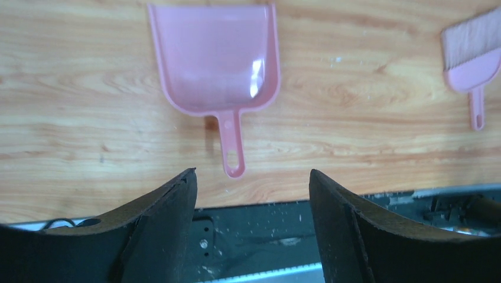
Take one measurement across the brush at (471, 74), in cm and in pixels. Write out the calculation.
True size: about 17.7 cm
Edges: (471, 19), (471, 123)
Size in pixels = 123 - 19 = 104 px
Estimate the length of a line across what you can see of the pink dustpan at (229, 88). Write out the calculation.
True size: about 14.2 cm
Edges: (164, 93), (278, 85)
Size in pixels = sqrt((278 - 164)^2 + (93 - 85)^2) = 114 px
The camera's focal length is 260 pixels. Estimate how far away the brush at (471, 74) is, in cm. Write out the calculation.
Distance from the camera = focal length * true size / size in pixels = 260 * 17.7 / 104 = 44.2 cm
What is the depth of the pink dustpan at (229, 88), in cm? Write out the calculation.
Distance from the camera = focal length * true size / size in pixels = 260 * 14.2 / 114 = 32.4 cm
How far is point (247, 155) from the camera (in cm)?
35.6
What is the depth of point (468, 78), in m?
0.43
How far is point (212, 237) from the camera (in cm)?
36.5
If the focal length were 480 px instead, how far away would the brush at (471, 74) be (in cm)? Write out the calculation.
Distance from the camera = focal length * true size / size in pixels = 480 * 17.7 / 104 = 81.7 cm
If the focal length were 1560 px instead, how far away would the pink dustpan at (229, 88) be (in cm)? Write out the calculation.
Distance from the camera = focal length * true size / size in pixels = 1560 * 14.2 / 114 = 194.3 cm
